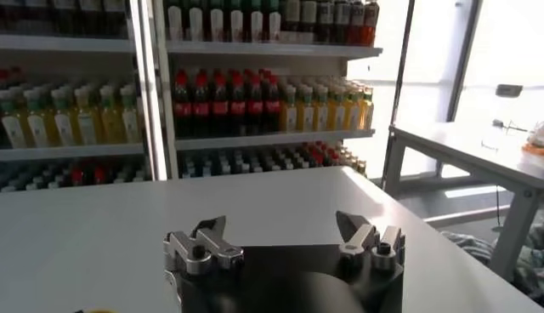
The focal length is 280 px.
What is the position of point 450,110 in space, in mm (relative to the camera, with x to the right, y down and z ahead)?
(1374, -371, 2156)

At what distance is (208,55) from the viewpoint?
1308mm

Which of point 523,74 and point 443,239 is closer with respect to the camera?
point 443,239

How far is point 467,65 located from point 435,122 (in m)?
0.46

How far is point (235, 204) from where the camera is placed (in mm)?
505

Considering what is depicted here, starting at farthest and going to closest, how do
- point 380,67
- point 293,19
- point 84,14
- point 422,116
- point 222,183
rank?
point 422,116 → point 380,67 → point 293,19 → point 84,14 → point 222,183

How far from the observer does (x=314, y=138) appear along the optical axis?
1224 millimetres

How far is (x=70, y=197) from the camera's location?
0.51 metres

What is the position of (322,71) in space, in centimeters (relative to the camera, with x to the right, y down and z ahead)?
(26.3, -47.8, 153.5)

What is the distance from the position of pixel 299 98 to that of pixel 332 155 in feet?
1.02

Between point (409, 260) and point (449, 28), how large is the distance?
7.167ft

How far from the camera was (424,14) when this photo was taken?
73.57 inches

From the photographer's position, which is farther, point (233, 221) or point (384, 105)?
point (384, 105)

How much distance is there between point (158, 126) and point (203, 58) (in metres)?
0.52

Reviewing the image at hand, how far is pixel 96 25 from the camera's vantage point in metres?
0.94

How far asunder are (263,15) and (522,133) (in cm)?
109.8

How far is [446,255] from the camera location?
1.277ft

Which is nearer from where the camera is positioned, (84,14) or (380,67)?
(84,14)

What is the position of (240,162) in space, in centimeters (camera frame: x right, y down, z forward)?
(-15.0, 1.9, 123.1)

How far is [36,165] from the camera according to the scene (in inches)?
46.03

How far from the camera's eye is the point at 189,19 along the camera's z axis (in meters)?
1.01

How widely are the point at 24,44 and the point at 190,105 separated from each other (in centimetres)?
53.4

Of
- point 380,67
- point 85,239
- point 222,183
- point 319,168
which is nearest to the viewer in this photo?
point 85,239
